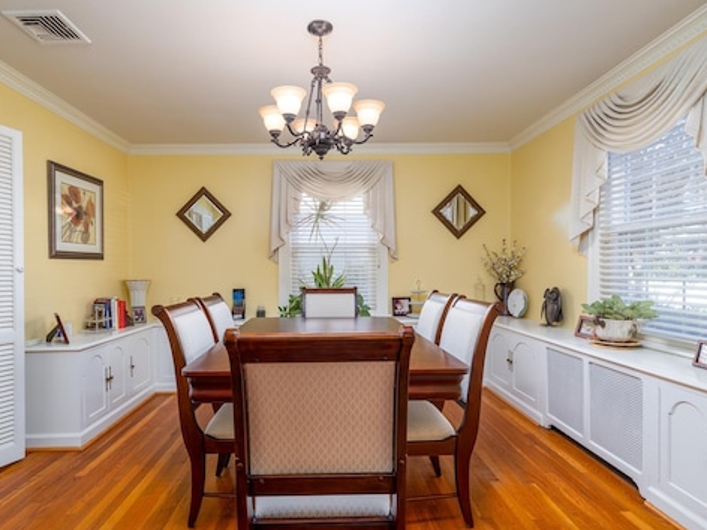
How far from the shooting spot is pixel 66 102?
3.26m

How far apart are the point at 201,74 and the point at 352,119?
110 centimetres

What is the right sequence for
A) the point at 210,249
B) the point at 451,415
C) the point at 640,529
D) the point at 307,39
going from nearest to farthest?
the point at 640,529 → the point at 307,39 → the point at 451,415 → the point at 210,249

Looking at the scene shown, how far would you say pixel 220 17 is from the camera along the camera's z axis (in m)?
2.20

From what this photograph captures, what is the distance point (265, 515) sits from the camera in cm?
133

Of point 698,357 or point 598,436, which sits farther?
point 598,436

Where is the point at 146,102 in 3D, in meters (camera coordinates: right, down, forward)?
(-1.64, -1.28, 3.28)

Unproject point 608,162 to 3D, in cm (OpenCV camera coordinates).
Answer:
(180, -72, 318)

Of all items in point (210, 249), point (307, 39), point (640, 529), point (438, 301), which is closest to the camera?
point (640, 529)

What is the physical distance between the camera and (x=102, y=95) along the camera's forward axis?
10.3 feet

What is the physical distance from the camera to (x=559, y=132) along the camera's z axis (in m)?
3.77

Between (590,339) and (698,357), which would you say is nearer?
(698,357)

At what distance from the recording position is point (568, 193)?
360 centimetres

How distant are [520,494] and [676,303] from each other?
1.44 m

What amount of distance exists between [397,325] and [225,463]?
4.82 feet

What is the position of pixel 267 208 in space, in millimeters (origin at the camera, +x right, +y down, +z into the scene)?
(-936, -595, 4509)

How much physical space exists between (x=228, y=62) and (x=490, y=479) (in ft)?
9.72

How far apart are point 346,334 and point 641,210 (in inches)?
101

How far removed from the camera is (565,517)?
2070mm

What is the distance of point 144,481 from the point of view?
7.58ft

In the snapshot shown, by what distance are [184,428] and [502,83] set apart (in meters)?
3.03

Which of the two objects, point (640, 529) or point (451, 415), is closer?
point (640, 529)

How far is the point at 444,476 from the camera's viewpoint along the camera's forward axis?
8.04 ft
